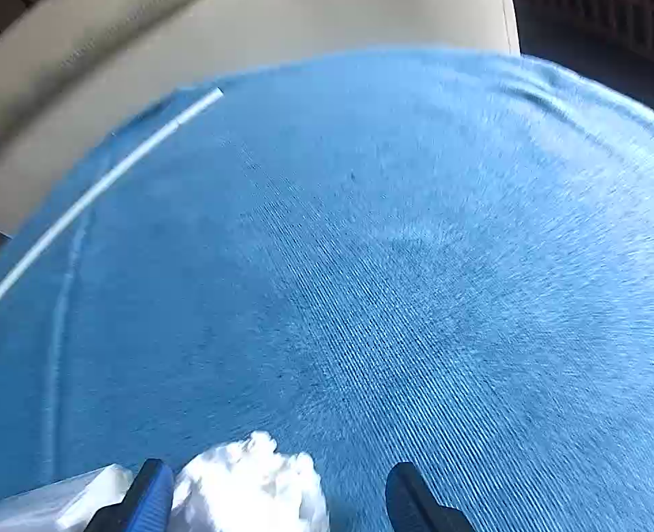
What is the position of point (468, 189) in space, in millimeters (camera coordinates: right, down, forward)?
(75, -43, 213)

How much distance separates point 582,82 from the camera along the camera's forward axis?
10.25 inches

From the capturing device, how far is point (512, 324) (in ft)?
0.500

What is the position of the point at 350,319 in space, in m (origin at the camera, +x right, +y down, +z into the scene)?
(0.010, 0.023, 0.179)

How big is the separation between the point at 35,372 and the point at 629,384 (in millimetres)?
343

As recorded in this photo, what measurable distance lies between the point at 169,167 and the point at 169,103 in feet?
0.630

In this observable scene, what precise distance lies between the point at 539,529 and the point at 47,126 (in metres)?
0.652

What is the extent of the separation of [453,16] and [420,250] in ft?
1.586

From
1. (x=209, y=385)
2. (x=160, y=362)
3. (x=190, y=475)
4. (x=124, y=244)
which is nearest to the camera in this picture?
(x=190, y=475)

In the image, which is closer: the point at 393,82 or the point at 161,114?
the point at 393,82

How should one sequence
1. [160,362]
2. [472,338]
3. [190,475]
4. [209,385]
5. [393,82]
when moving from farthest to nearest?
[393,82] → [160,362] → [209,385] → [472,338] → [190,475]

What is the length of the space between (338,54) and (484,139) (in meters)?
0.262

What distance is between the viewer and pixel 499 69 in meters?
0.301

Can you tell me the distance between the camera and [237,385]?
174mm

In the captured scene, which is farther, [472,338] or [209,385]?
[209,385]

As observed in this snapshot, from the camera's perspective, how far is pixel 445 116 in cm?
26.9

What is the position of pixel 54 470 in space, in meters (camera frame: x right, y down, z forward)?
(-0.150, 0.107, 0.174)

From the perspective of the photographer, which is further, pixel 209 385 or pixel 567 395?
pixel 209 385

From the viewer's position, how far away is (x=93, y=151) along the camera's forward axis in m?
0.511

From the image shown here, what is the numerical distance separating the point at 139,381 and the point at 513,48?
0.712 m

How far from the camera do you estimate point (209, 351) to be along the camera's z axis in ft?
0.637

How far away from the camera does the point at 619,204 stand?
17.4 cm

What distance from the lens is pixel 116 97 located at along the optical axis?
19.21 inches
